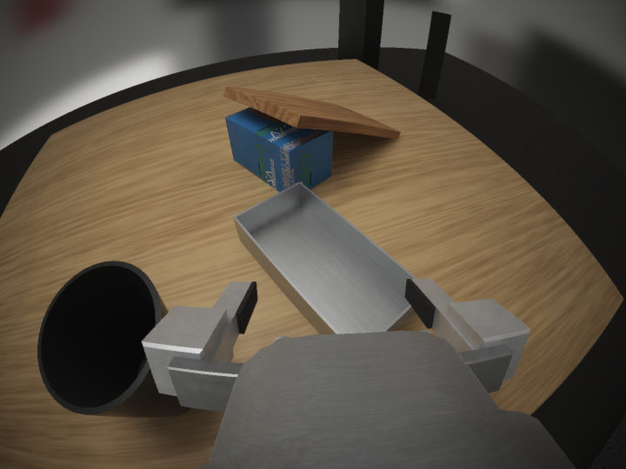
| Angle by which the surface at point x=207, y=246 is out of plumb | 90° |
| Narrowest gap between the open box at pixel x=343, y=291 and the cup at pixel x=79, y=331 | 0.075 meters |
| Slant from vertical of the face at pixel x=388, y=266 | 0° |
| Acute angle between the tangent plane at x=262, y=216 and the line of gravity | 0° |
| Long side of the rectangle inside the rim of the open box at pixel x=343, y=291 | 0.136 meters |
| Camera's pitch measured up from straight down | 40° |
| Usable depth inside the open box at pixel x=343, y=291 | 0.028 meters |
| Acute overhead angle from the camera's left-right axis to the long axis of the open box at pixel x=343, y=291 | 51° |
